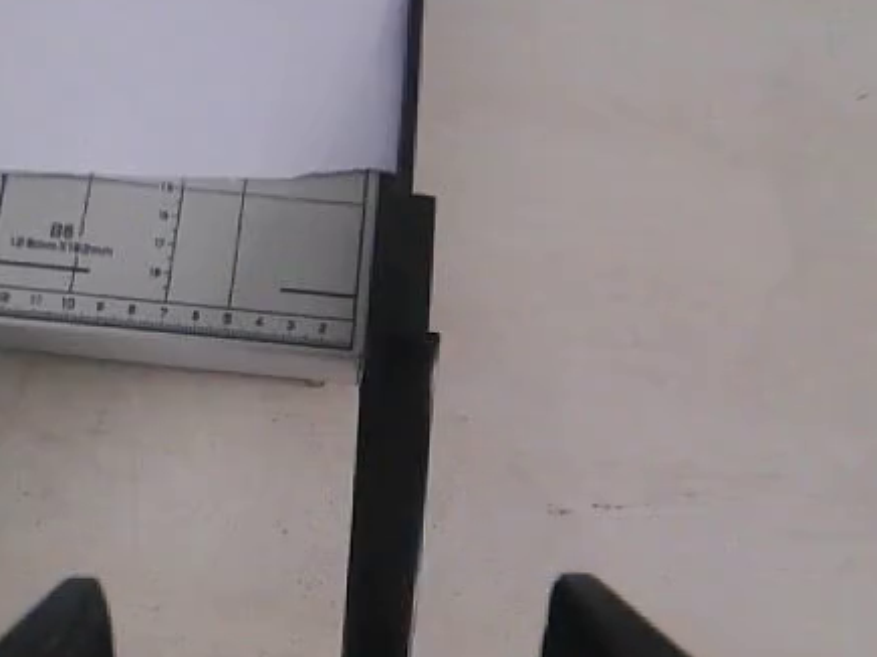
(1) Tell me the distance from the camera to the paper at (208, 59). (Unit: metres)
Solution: 0.339
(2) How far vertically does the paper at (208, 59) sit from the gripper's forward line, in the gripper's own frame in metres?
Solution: 0.055 up
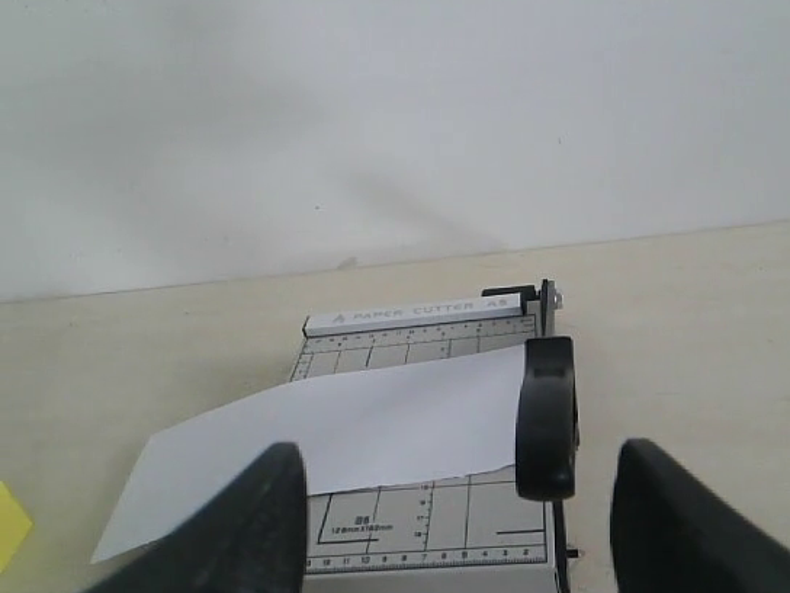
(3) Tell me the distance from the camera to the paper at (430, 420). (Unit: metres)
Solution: 0.434
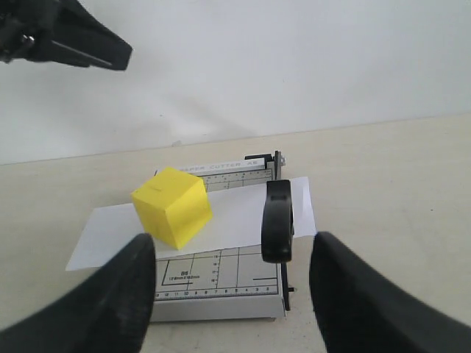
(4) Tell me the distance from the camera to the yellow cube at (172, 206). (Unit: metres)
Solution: 0.383
